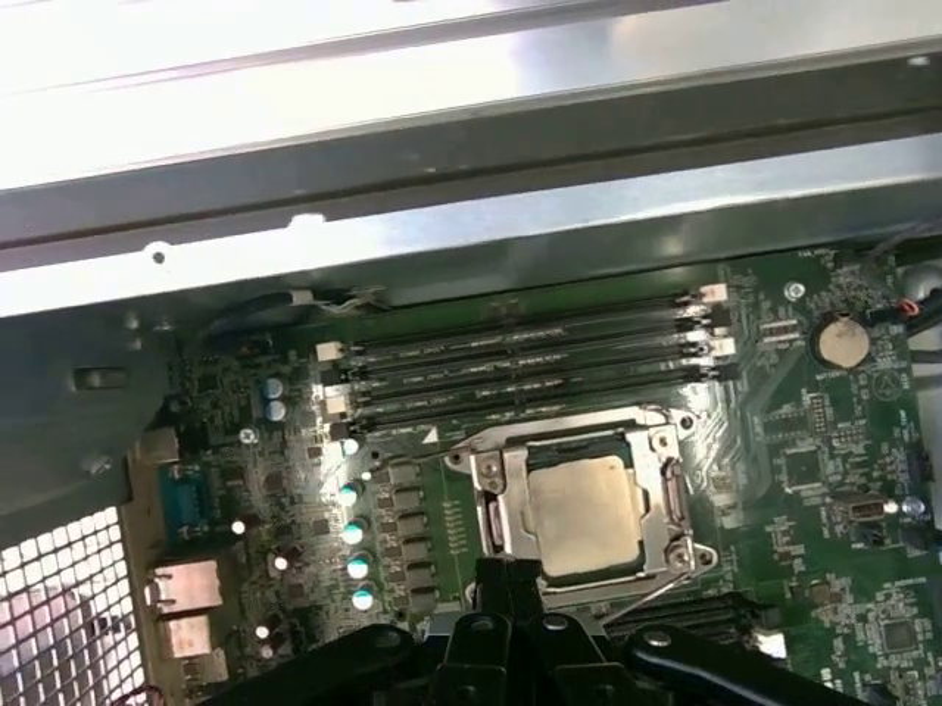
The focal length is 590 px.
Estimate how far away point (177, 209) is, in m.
0.087
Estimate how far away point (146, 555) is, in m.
0.208
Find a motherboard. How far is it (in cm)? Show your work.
Location: (692, 437)
Edges: (161, 478), (930, 478)
Size in pixels = 930 - 161 = 769 px
Physical size ≈ 30.6 cm
Depth = focal length × physical size / size in pixels = 590 × 30.6 / 769 = 23.5 cm
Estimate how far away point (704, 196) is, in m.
0.088
